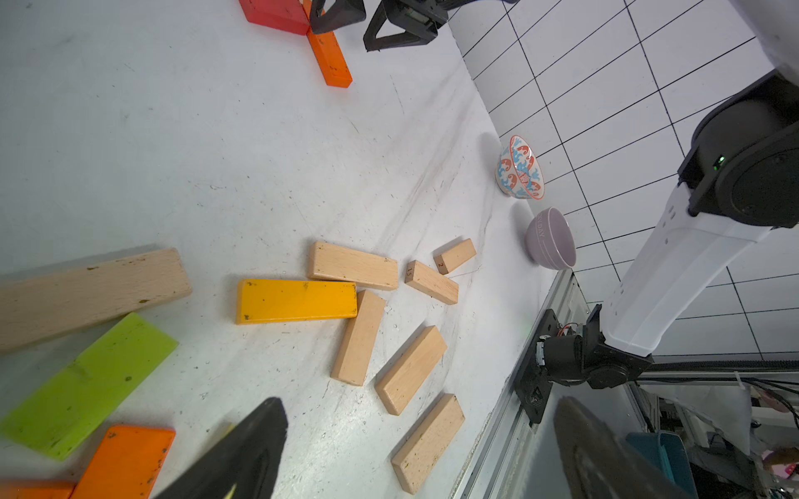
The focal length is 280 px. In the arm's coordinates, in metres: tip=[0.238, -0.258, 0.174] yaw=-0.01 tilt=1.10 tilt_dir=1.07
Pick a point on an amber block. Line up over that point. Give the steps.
Amber block: pixel (296, 300)
Where the gripper would land: (265, 398)
Error right in the image ~ 0.003 m
Error up in the image ~ 0.064 m
Image right, in the arm's axes = (cos(yaw), sin(yaw)) = (cos(-0.01), sin(-0.01)) = (1.000, -0.010)
Image up, in the arm's axes = (-sin(yaw), cos(yaw)) = (0.010, 1.000)
Move = error right * image right + error up * image up = 0.003 * (1.000, -0.010) + 0.064 * (0.010, 1.000) = (0.004, 0.064) m
Goal = tip + move = (0.238, -0.258) + (0.004, 0.064) = (0.242, -0.194) m
Distance to move = sqrt(0.004**2 + 0.064**2) = 0.064 m
Lined up already (within 0.02 m)? 0.064 >= 0.02, so no
